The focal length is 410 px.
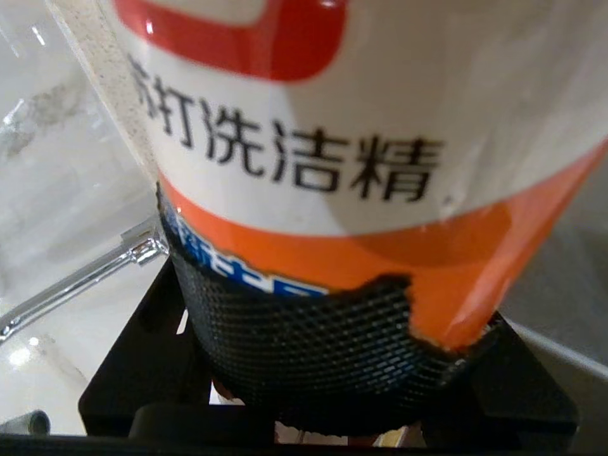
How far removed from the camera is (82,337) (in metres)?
0.509

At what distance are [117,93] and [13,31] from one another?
10.3 cm

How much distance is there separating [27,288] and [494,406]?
1.711 ft

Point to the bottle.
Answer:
(345,145)

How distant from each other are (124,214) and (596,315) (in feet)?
1.699

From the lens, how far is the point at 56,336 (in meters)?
0.494

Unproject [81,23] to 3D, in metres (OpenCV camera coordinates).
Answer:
(-0.213, -0.196, 0.375)

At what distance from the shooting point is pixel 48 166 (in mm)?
416

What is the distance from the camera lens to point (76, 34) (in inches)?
14.83

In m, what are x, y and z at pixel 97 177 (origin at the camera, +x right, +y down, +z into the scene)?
(-0.230, -0.057, 0.439)

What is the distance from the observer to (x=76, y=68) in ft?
1.275

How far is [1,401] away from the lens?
50.0 cm

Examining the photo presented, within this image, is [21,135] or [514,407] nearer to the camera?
[514,407]

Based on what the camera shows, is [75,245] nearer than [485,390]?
No

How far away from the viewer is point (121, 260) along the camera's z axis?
16.48 inches

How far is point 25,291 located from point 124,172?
0.185 m

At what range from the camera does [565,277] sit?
1.460 feet

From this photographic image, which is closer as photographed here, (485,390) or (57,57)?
(485,390)
